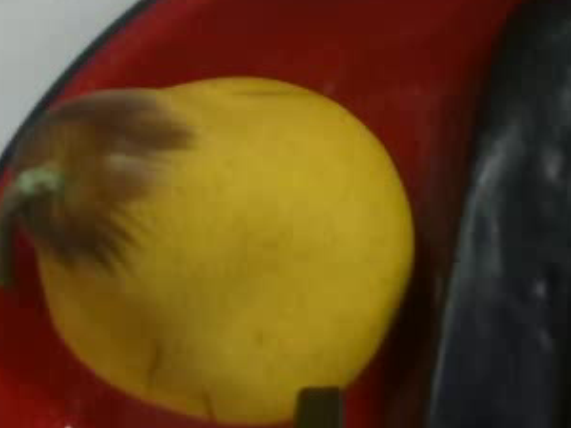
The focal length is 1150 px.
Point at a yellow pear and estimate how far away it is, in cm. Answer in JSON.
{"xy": [216, 225], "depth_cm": 21.5}
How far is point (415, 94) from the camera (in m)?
0.277
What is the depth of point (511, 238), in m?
0.246
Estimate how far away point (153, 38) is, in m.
0.256
